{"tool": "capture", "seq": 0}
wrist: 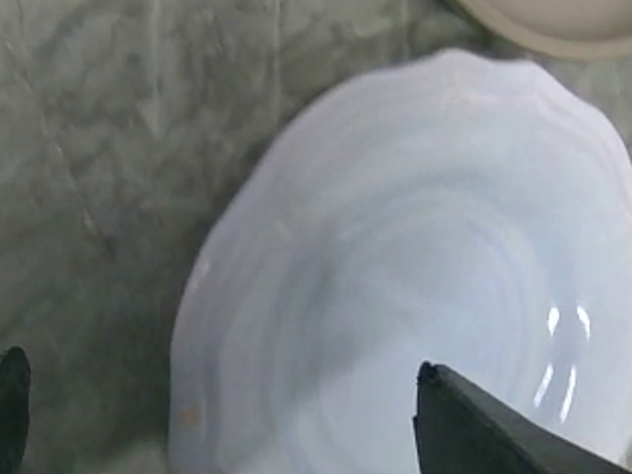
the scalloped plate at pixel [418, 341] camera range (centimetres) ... 21.3
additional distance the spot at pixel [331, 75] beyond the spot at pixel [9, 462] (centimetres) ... 5.7
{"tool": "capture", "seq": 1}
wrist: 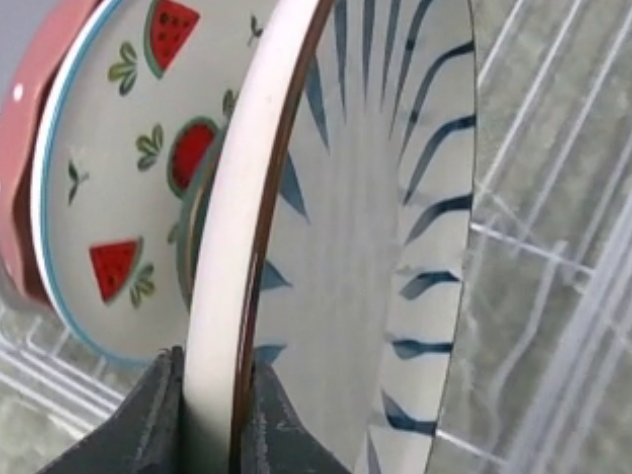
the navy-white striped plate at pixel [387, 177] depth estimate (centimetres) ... 24.1
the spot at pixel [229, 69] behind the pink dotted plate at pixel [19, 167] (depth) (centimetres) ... 7.6
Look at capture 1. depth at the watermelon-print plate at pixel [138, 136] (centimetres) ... 34.9
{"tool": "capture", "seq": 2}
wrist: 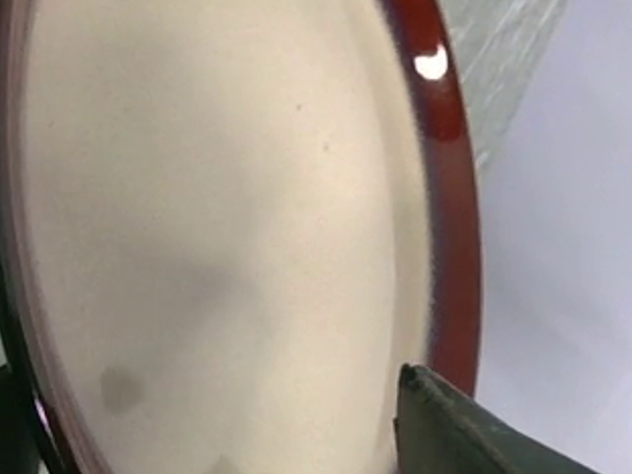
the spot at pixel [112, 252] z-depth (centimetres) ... 15.9
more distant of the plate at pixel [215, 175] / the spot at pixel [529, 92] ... spot at pixel [529, 92]
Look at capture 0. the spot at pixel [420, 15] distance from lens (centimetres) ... 19.9
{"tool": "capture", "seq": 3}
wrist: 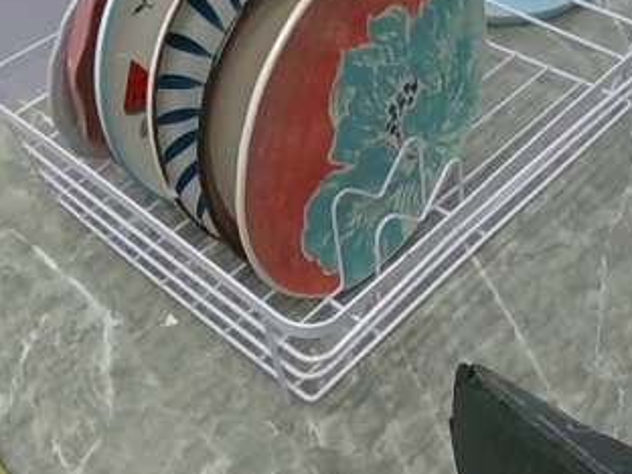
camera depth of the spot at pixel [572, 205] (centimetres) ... 59.0
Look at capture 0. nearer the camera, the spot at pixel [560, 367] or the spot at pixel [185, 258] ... spot at pixel [185, 258]
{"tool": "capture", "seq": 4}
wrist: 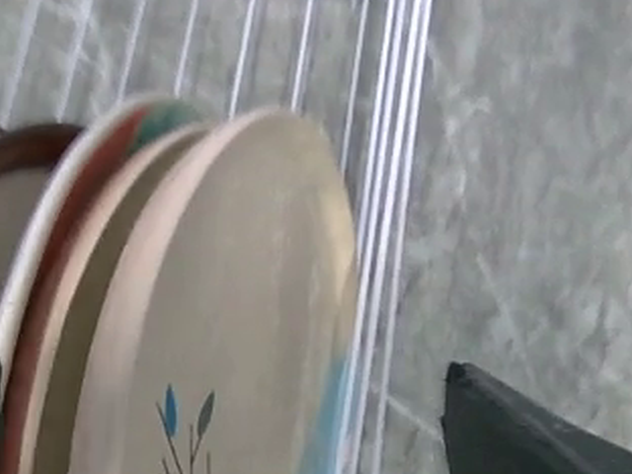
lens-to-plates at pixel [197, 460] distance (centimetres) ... 20.6
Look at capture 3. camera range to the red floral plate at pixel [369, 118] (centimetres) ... 48.5
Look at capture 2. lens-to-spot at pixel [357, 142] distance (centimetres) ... 23.8
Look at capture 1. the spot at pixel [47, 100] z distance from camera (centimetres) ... 30.8
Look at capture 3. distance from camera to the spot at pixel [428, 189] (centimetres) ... 55.2
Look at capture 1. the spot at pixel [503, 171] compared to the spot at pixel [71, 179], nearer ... spot at pixel [71, 179]
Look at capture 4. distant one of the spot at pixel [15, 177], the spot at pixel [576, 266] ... spot at pixel [576, 266]
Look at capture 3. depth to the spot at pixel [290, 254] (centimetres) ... 46.6
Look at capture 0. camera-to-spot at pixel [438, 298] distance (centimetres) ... 21.4
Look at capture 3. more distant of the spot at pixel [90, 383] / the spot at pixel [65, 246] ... spot at pixel [65, 246]
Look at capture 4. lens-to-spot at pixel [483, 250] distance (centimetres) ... 40.1
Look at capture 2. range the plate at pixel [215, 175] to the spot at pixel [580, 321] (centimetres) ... 54.8
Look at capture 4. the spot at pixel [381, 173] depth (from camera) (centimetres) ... 41.6
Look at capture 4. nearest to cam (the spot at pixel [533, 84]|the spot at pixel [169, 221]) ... spot at pixel [169, 221]
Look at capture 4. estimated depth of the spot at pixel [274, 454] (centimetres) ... 26.0
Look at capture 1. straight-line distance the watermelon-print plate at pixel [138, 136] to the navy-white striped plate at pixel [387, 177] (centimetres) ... 14.9
